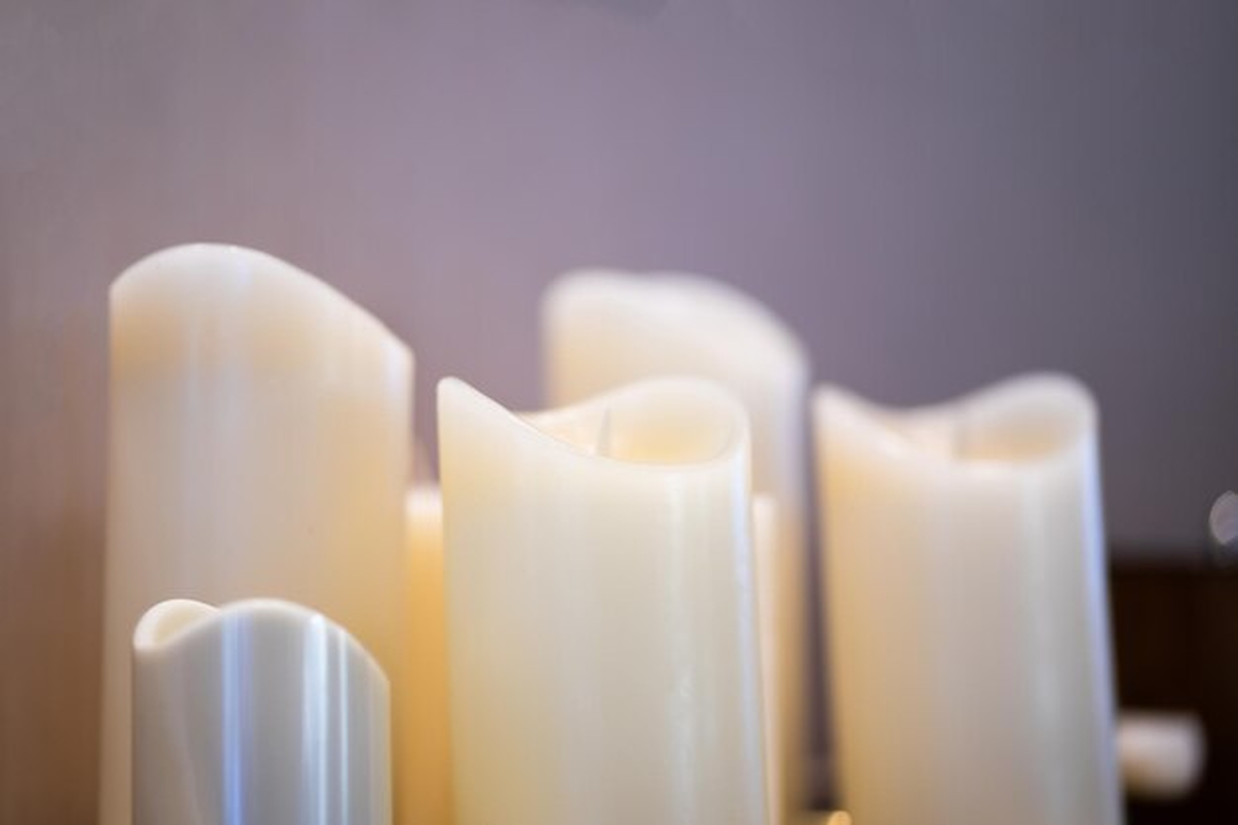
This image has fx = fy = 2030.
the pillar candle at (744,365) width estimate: 3.1 in
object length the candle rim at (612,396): 2.9 in
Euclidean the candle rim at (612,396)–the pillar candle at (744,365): 4.8 in
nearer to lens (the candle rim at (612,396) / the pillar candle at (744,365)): The candle rim
